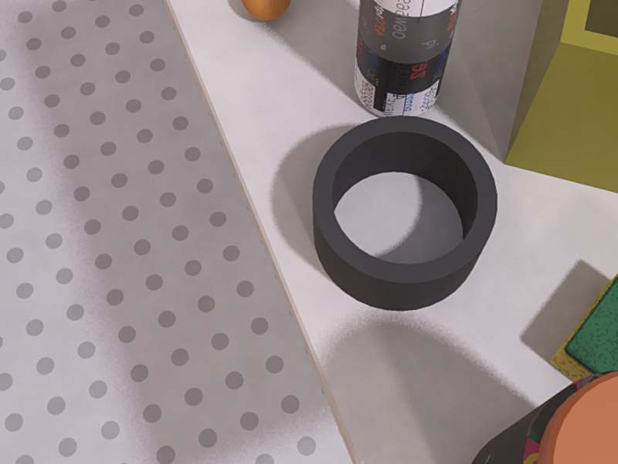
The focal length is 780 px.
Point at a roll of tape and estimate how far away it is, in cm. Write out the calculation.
Position in the image: (422, 159)
Edges: (355, 298), (442, 125)
Span in the image = sqrt((442 - 355)**2 + (298 - 125)**2) = 194 px
Physical span ~ 10.5 cm
Depth = focal length * physical span / span in the image = 780 * 10.5 / 194 = 42.2 cm
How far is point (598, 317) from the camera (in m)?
0.395
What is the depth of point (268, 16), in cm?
49.3
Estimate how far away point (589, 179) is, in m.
0.453
